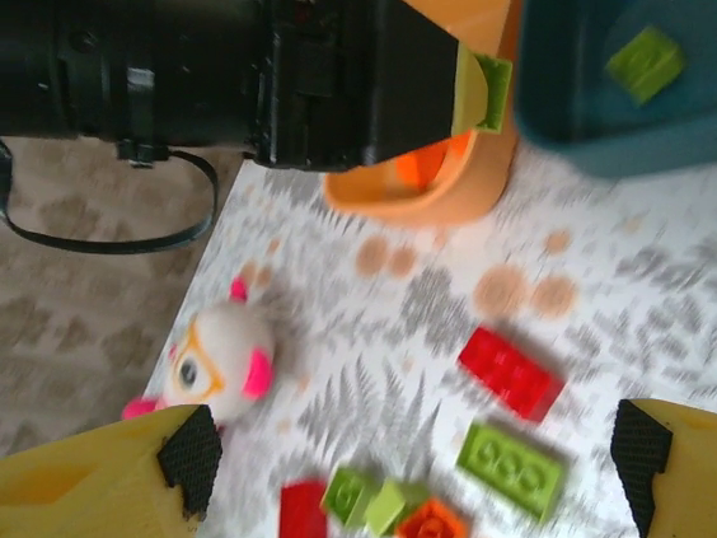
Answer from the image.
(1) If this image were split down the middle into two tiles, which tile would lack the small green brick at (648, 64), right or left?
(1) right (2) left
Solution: (2) left
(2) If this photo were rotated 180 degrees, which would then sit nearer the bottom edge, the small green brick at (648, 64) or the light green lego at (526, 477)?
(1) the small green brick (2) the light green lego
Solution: (1) the small green brick
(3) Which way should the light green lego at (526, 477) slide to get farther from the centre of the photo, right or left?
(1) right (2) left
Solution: (1) right
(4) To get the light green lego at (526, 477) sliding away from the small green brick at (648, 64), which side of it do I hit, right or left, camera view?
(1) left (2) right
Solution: (2) right
